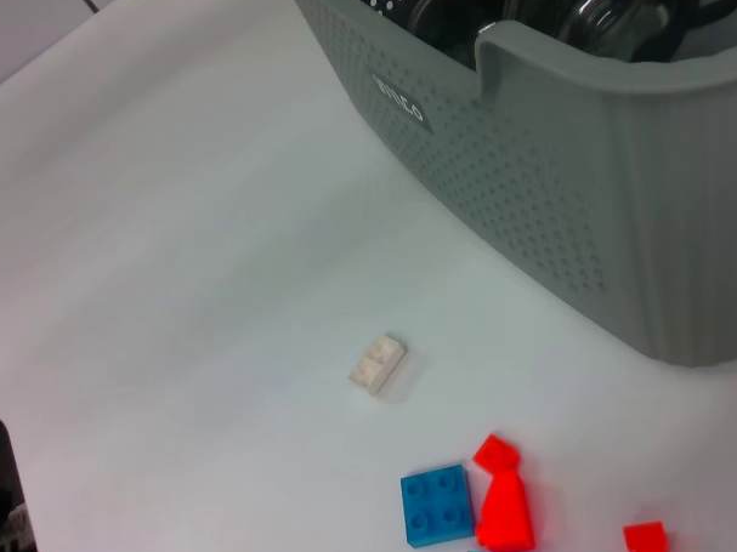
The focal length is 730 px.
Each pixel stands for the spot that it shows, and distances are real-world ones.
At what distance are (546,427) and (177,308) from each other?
0.260 metres

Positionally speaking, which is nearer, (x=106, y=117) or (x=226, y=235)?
(x=226, y=235)

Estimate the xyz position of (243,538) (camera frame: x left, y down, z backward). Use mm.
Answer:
(64, 134, -378)

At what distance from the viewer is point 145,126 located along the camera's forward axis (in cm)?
62.8

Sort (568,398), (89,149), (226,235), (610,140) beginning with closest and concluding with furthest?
(610,140), (568,398), (226,235), (89,149)

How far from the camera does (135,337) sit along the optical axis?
492mm

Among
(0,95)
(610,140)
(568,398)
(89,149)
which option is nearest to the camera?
(610,140)

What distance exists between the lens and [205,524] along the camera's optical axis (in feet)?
1.282

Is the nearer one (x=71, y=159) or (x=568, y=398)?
(x=568, y=398)

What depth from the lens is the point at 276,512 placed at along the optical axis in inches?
14.90

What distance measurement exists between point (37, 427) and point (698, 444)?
39.2 cm

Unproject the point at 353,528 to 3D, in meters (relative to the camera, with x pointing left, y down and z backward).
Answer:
(0.007, 0.122, -0.357)

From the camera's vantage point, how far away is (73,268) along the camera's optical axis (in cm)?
55.9

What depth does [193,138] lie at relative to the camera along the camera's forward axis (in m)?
0.591

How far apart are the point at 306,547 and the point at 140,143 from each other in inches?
15.21

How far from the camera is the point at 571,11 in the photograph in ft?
1.292

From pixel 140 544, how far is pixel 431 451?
0.553 feet

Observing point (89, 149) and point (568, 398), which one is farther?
point (89, 149)

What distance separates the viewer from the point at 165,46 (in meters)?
0.689

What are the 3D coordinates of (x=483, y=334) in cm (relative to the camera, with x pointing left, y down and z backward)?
(-6.1, 3.1, -39.0)

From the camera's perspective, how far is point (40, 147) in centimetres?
67.6

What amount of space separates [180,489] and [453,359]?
0.168 m

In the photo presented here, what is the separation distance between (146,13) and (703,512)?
2.191 ft
